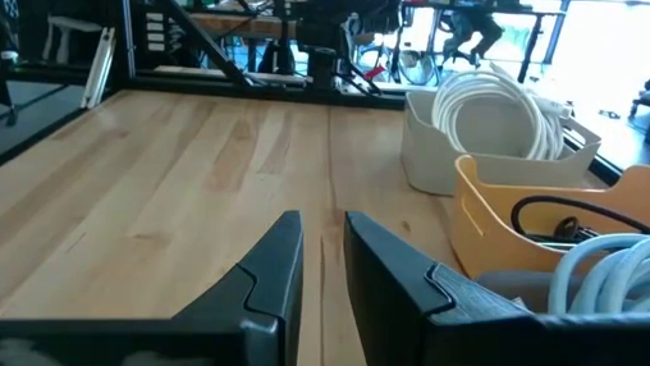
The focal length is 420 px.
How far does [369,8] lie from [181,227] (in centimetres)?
37.5

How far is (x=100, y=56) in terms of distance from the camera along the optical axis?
646mm

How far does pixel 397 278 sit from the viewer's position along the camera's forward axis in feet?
0.244

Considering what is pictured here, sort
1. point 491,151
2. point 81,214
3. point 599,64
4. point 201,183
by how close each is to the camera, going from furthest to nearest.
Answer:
point 599,64 → point 491,151 → point 201,183 → point 81,214

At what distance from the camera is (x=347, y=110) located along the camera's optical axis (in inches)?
27.48

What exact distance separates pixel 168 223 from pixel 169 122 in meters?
0.257

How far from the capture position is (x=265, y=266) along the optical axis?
0.074 m

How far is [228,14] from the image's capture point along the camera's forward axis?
166.7 centimetres

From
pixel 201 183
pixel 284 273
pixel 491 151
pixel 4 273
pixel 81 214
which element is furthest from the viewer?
pixel 491 151

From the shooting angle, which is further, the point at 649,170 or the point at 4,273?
the point at 649,170

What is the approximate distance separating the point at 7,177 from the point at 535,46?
15.737ft

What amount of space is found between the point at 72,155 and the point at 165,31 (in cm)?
35.4

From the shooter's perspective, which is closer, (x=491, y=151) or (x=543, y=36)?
(x=491, y=151)

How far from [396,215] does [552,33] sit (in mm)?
4633

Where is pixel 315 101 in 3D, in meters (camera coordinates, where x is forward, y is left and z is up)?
(0.724, 0.018, 0.143)

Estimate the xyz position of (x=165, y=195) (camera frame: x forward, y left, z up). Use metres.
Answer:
(0.421, 0.167, -0.013)

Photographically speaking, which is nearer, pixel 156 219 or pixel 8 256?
pixel 8 256

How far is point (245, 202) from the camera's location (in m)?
0.426

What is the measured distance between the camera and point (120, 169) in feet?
1.499

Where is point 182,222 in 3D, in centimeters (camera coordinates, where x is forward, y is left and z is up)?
(38.5, 13.6, -3.7)

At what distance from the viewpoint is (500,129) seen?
554mm

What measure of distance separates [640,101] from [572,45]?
842mm

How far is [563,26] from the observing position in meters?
4.155
